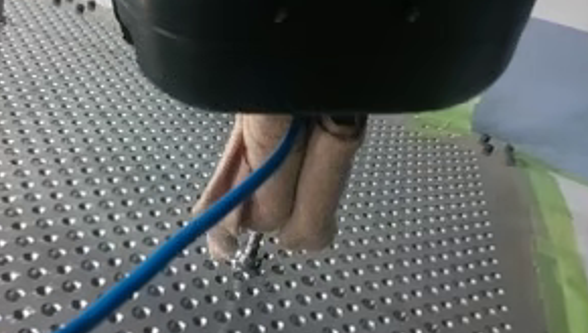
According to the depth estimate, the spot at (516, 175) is 66.3 centimeters from the camera.
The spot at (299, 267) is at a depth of 40.3 centimeters.
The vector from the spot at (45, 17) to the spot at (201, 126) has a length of 26.3 centimeters.
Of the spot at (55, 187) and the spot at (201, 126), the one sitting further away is the spot at (201, 126).
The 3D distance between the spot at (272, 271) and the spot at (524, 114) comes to 57.4 centimeters.
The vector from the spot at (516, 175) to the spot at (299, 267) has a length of 35.1 centimeters.
